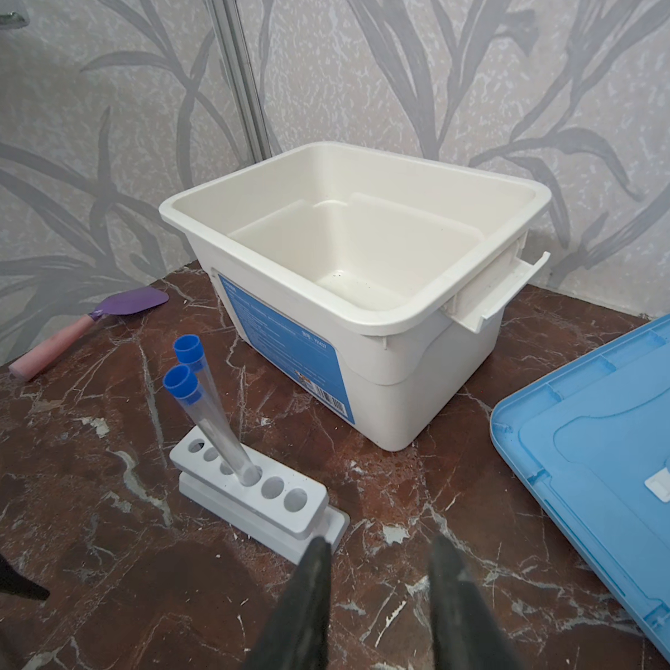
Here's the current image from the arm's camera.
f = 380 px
fingertip approach distance the tube seen at (205, 410) (m) = 0.125
fingertips to the label seen at (301, 354) (m) = 0.265
the tube seen at (205, 410) left/right from fingers (m) = left 0.100
